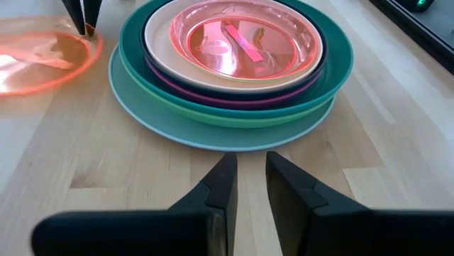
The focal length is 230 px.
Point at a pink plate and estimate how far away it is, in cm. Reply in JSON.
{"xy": [246, 40], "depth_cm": 26.1}
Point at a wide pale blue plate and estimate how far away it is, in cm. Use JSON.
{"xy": [196, 134], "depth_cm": 20.4}
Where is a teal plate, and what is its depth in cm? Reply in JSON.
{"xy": [322, 91], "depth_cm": 21.4}
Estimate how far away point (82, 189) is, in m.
0.18
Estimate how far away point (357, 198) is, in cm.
19.4
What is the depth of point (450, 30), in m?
2.16
